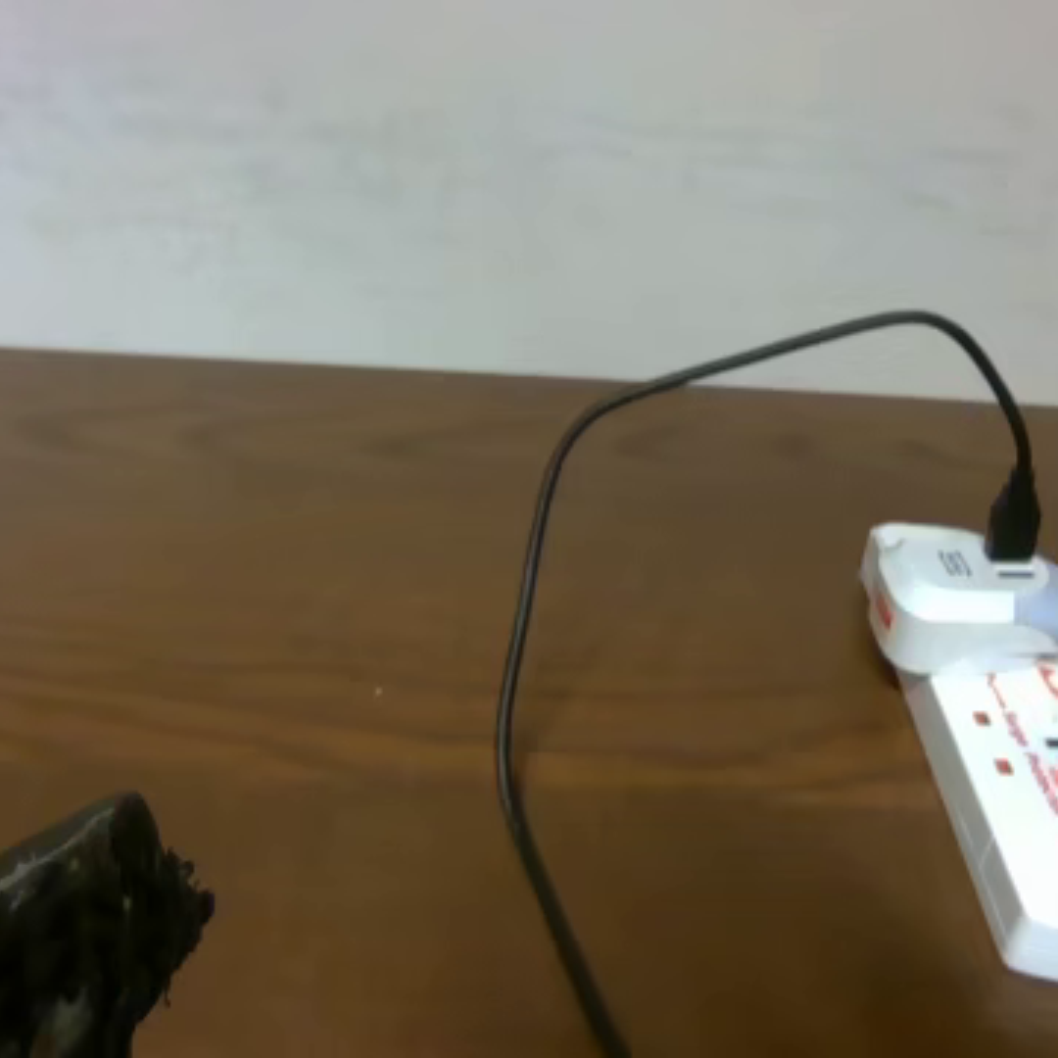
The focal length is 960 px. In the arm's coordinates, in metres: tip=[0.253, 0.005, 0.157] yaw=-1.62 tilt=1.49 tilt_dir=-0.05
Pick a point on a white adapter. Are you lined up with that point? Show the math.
White adapter: pixel (971, 583)
Where the gripper would land if lowered straight down: below the image
Error right in the image: about 0.123 m
Error up in the image: about 0.216 m
Image right, in the arm's axes = (cos(yaw), sin(yaw)) = (cos(-1.62), sin(-1.62)) = (-0.049, -0.999)
Image up, in the arm's axes = (-sin(yaw), cos(yaw)) = (0.999, -0.049)
Move = error right * image right + error up * image up = 0.123 * (-0.049, -0.999) + 0.216 * (0.999, -0.049) = (0.210, -0.133) m
Target = tip + move = (0.253, 0.005) + (0.210, -0.133) = (0.463, -0.128) m
Distance to move = sqrt(0.210^2 + (-0.133)^2) = 0.249 m
Lined up (within 0.02 m)? 0.249 >= 0.02, so no
